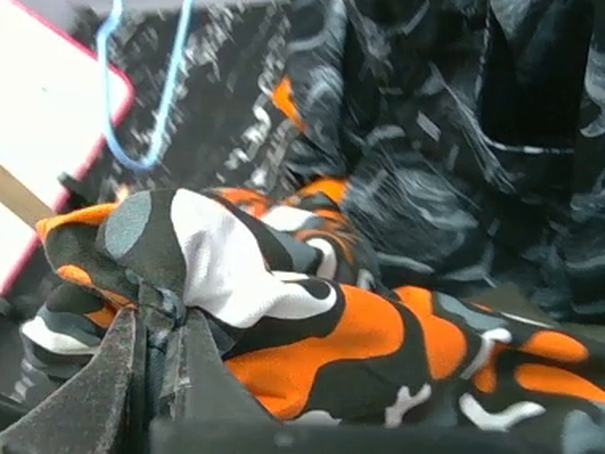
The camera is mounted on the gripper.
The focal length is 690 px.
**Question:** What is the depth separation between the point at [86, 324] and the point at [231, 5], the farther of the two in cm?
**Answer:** ~70.5 centimeters

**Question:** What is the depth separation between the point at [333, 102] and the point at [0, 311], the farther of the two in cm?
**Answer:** ~14.2 centimeters

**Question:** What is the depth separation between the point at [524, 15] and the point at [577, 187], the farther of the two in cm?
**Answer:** ~4.7 centimeters

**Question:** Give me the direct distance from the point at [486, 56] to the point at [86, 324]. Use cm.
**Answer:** ~21.7 centimeters

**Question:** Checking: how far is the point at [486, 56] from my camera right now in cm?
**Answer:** ~31.0 centimeters

